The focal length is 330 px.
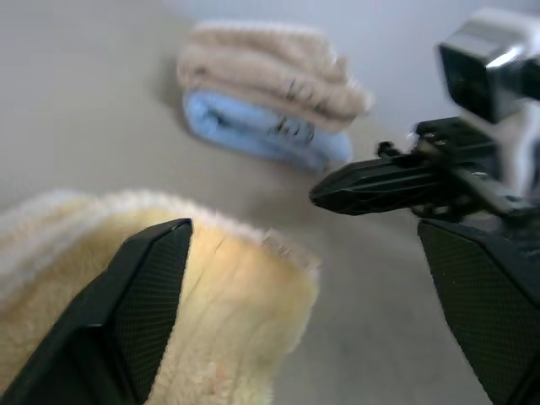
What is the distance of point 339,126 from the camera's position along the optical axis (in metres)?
0.310

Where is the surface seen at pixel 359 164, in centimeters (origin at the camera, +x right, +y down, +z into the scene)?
(5.2, -2.3, 19.6)

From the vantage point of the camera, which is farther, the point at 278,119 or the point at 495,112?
the point at 278,119

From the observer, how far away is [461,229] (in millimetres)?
87

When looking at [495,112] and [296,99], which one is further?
[296,99]

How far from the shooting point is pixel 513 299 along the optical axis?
0.063 metres

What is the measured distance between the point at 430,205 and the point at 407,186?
0.024 meters

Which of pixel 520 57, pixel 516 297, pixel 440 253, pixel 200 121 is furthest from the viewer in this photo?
pixel 200 121

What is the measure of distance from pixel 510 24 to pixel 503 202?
0.271 feet

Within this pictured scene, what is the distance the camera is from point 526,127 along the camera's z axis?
17.4 centimetres

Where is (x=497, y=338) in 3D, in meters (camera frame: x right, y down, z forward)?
(0.046, 0.028, 0.067)

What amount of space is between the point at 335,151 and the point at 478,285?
26.6cm

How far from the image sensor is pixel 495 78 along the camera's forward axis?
0.153 m

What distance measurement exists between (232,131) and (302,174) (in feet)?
0.258

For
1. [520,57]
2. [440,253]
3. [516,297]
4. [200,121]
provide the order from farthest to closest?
[200,121]
[520,57]
[440,253]
[516,297]

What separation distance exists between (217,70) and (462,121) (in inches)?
6.97

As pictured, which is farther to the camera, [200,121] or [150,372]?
[200,121]

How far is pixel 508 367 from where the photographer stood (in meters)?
0.065

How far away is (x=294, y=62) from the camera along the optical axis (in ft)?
0.917

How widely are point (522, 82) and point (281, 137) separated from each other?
177mm

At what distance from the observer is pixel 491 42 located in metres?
0.151

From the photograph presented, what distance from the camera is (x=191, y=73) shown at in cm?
26.4

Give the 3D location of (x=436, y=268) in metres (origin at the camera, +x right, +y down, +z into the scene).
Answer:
(0.047, 0.019, 0.095)
